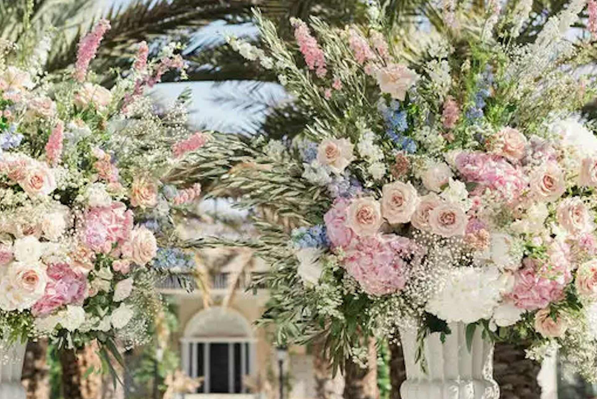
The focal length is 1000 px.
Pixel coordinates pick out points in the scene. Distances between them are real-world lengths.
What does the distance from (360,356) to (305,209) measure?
1.80ft

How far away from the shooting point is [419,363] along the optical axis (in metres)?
3.41

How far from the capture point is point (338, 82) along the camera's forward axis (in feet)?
11.4

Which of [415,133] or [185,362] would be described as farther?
[185,362]

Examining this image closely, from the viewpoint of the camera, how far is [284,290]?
3.56 m

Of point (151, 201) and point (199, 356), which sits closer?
point (151, 201)

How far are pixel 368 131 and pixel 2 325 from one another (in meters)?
1.35

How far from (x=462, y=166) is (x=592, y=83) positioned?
2.25 feet

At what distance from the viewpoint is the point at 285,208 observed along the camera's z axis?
142 inches

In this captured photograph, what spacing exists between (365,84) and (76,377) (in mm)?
12230

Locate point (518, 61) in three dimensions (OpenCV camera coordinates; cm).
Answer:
(73, -46, 339)

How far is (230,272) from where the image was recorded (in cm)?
3034

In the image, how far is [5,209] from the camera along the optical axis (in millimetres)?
3164

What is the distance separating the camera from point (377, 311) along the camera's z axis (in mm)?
3276

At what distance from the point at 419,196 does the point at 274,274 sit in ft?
2.11

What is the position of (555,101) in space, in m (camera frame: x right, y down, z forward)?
(0.86, -0.33, 3.44)

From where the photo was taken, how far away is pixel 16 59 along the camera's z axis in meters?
3.66

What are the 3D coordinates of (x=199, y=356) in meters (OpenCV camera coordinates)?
(-3.61, 5.70, 36.32)

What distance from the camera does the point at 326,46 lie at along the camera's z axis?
354 cm

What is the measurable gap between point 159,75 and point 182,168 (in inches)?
84.5

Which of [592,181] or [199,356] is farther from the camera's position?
[199,356]
